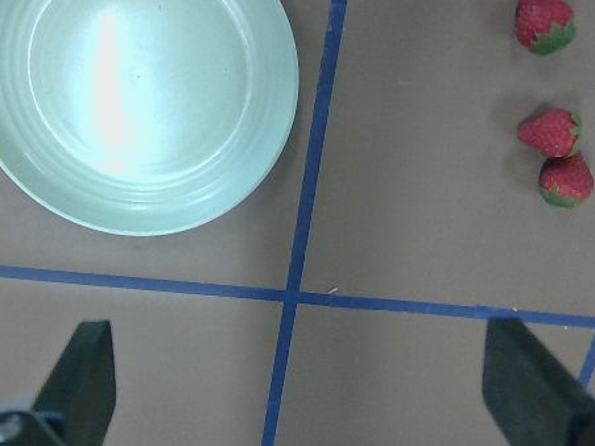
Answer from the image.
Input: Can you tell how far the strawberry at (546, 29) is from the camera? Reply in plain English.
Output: I'd estimate 14.1 in.
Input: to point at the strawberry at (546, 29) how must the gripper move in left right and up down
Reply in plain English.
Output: Adjust 6.1 in right and 3.3 in up.
